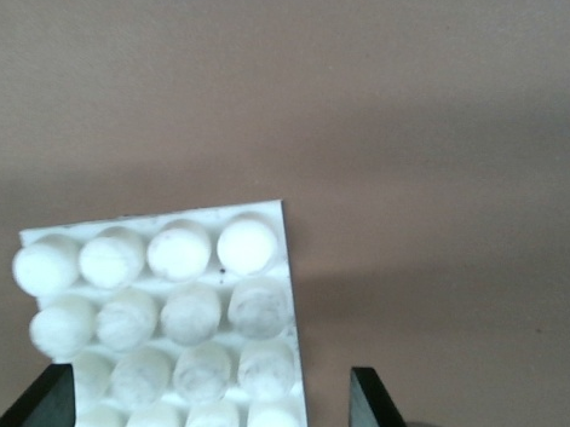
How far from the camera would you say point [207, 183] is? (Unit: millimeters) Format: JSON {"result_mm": 216}
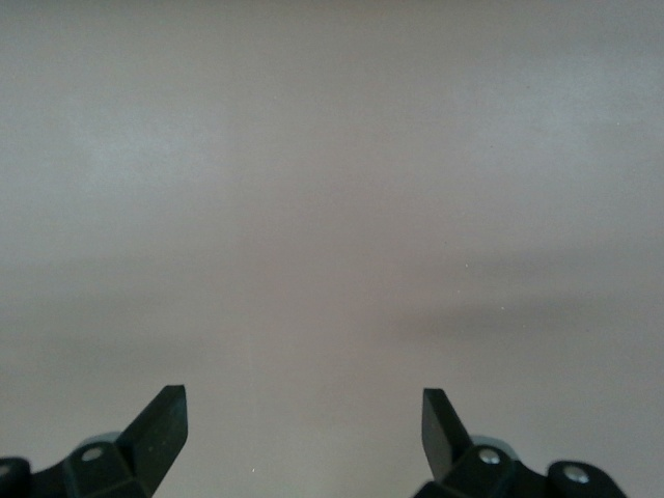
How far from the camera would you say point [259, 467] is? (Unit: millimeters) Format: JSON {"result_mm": 585}
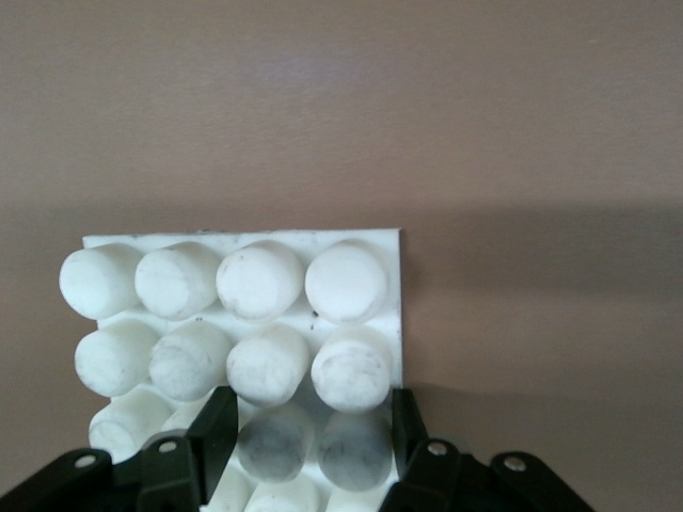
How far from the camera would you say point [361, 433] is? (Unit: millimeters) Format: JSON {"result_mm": 144}
